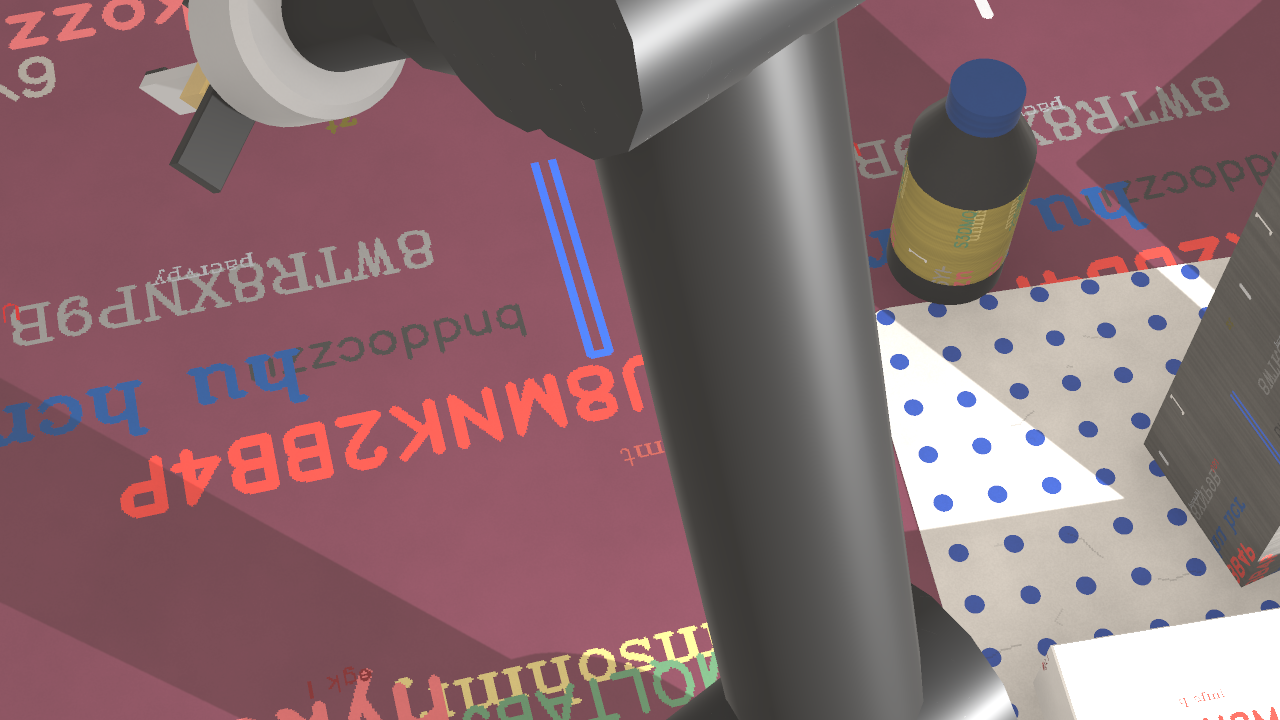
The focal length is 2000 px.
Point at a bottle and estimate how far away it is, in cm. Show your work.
Location: (963, 186)
Opposite edges: (904, 167), (1024, 195)
Size in pixels = √((1024 − 904)² + (195 − 167)²) = 123 px
Real size ≈ 5.0 cm
Distance = focal length × real size ÷ size in pixels = 2000 × 5.0 ÷ 123 = 81.3 cm
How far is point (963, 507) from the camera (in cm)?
81.8
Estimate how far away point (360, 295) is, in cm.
86.8
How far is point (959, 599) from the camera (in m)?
0.795
